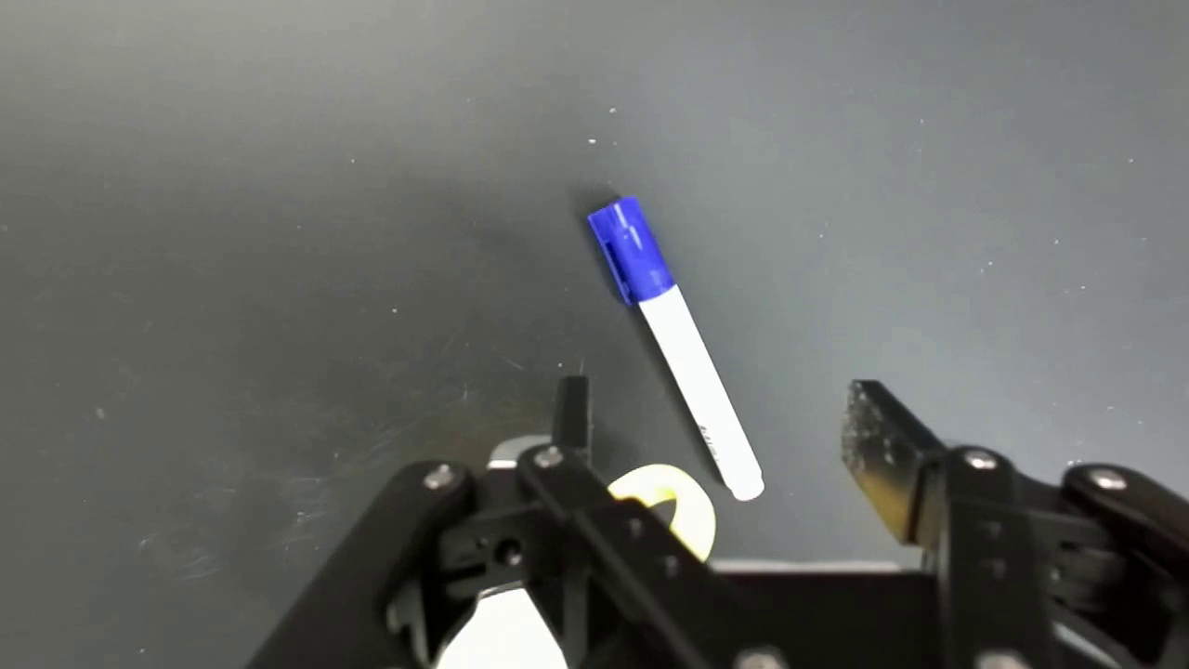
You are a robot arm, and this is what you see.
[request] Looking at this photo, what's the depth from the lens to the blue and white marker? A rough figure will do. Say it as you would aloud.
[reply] twenty-five centimetres
